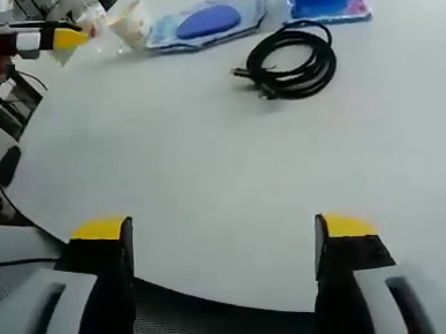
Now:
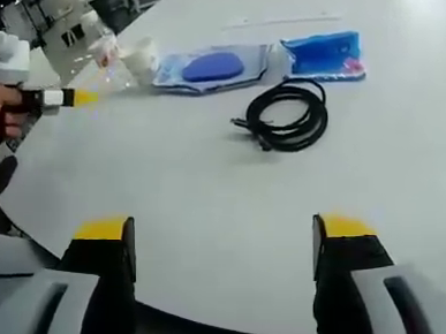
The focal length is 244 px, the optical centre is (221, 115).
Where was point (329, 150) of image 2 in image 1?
[338, 96]
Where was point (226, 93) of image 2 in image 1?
[224, 45]
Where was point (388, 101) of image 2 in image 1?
[399, 41]
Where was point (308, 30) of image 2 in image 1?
out of view
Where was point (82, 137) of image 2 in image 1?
[80, 113]
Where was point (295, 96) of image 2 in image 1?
[297, 40]
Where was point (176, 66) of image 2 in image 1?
[170, 26]
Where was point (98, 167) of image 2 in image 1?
[97, 140]
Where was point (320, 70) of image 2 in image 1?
[323, 13]
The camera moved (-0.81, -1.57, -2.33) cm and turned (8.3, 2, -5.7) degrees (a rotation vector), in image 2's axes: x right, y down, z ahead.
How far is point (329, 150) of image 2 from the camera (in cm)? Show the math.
Match in image 1: (338, 96)
Lens distortion: too large to triangulate
Depth ≈ 24.6 cm
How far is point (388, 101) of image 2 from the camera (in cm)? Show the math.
Match in image 1: (399, 41)
Lens distortion: too large to triangulate
Depth ≈ 26.7 cm
